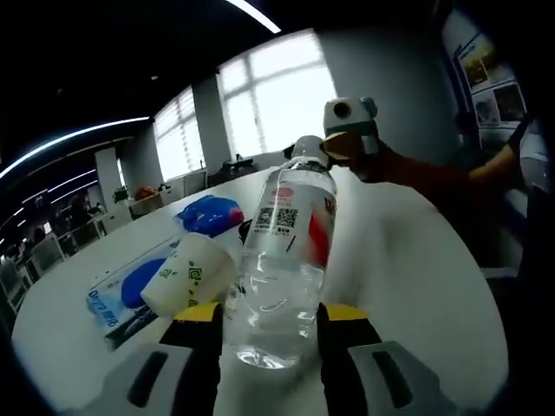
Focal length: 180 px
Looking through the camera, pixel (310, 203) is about 4.3 in away.
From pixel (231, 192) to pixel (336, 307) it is 31.1 in.
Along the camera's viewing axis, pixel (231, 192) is 32.6 in out.
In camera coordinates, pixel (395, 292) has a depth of 5.5 in.
